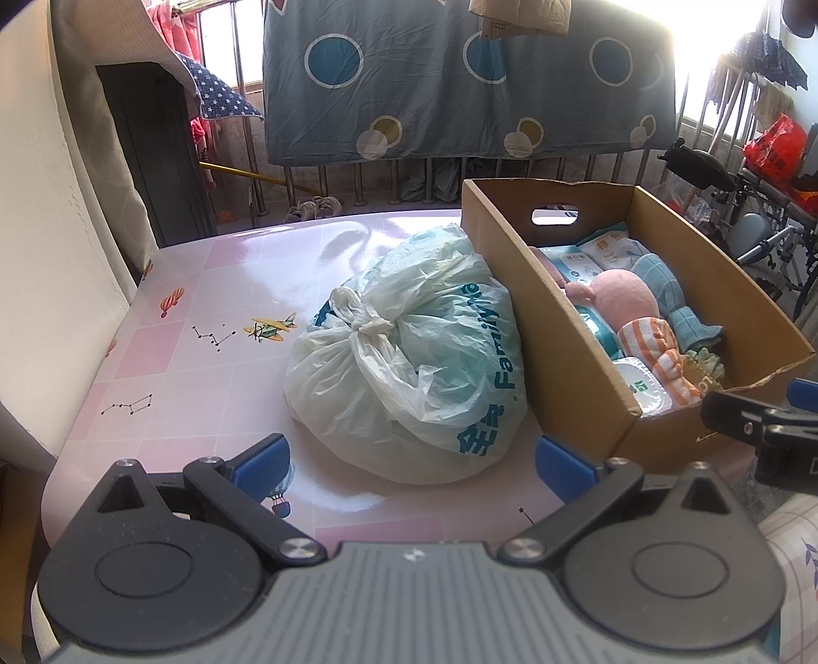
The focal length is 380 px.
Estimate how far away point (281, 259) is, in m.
0.548
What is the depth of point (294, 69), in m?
1.067
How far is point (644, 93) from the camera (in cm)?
112.5
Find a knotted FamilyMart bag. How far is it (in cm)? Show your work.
Location: (409, 353)
Endpoints: (319, 440), (512, 309)
Apparent size = √((512 - 319)² + (440 - 309)²) = 233 px
Physical size ≈ 20.4 cm
Depth = focal length × physical size / apparent size = 380 × 20.4 / 233 = 33.3 cm
